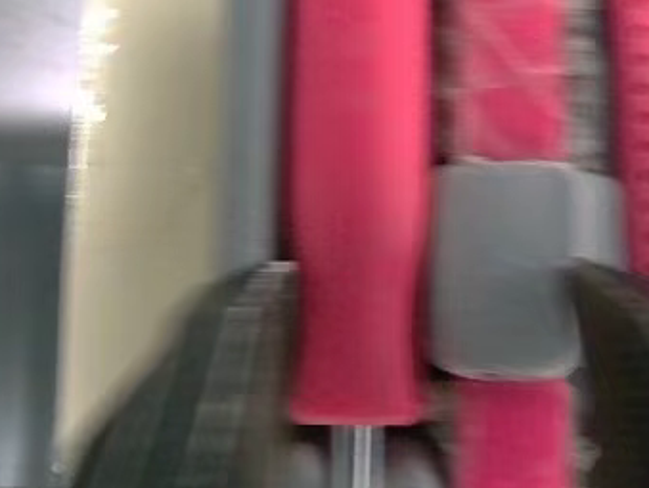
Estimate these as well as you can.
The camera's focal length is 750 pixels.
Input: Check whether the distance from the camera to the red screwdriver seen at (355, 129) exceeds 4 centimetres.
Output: yep
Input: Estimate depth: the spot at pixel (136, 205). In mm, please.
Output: Maybe 128 millimetres.
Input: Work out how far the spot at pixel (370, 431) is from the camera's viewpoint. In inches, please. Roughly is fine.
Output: 4 inches, roughly.
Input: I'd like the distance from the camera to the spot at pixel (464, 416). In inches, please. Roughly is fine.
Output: The camera is 4 inches from the spot at pixel (464, 416).
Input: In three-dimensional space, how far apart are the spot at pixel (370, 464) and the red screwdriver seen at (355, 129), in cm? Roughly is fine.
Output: It's about 5 centimetres.
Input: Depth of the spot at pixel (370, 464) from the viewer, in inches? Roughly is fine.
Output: The camera is 4 inches from the spot at pixel (370, 464).
